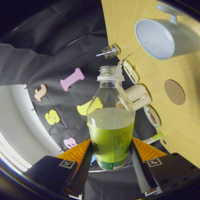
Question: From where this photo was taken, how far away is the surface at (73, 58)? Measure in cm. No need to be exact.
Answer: I'd estimate 82 cm.

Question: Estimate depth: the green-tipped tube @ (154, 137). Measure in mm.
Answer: 499 mm.

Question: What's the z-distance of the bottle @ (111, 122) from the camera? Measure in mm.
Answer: Approximately 83 mm.

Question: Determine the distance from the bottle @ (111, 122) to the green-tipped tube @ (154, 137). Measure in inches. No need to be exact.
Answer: It's about 25 in.

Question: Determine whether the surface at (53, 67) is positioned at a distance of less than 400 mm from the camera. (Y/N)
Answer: N

